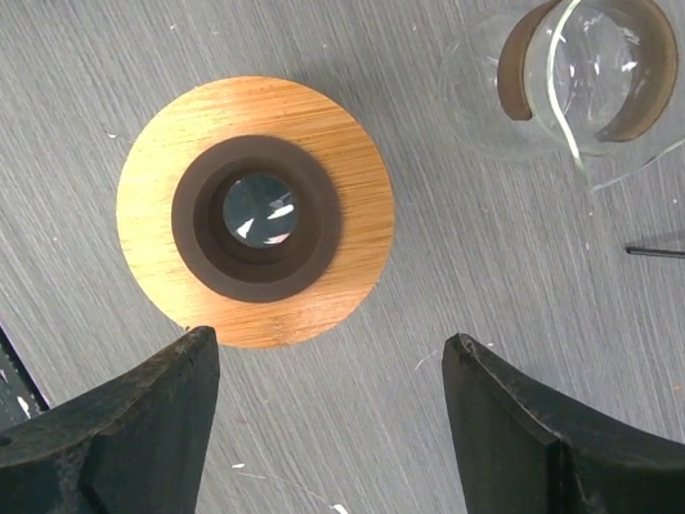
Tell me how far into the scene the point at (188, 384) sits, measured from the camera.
about 11.9 cm
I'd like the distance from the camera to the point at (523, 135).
about 34.8 cm
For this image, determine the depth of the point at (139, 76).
about 32.0 cm
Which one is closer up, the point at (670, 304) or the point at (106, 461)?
the point at (106, 461)
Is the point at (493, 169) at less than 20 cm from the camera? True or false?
false
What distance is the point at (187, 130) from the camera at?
about 19.3 cm
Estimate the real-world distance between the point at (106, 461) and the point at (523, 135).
about 32.5 cm
